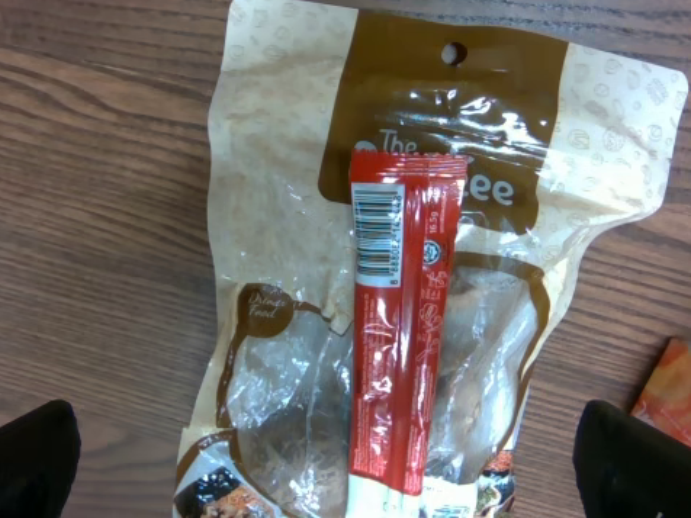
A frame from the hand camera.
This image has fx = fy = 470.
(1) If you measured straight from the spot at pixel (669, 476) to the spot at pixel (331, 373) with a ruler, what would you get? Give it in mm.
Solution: 121
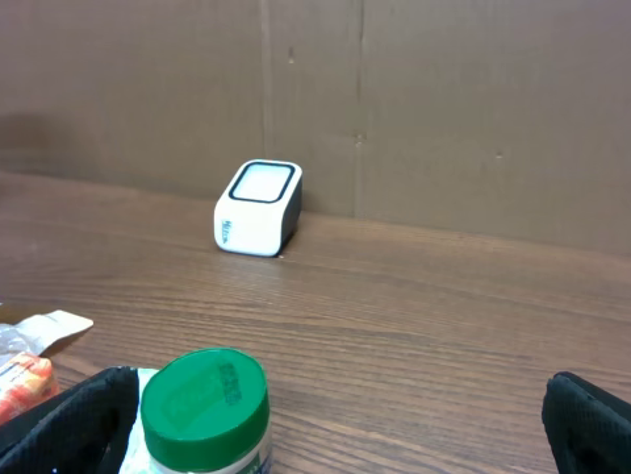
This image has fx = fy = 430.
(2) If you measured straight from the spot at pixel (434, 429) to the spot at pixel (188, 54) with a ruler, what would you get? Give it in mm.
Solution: 597
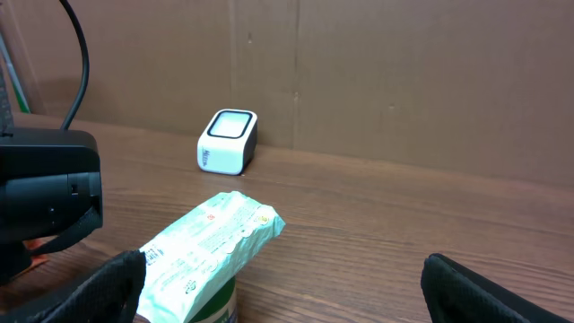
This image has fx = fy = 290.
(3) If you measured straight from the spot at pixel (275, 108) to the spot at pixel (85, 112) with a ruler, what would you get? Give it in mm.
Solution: 560
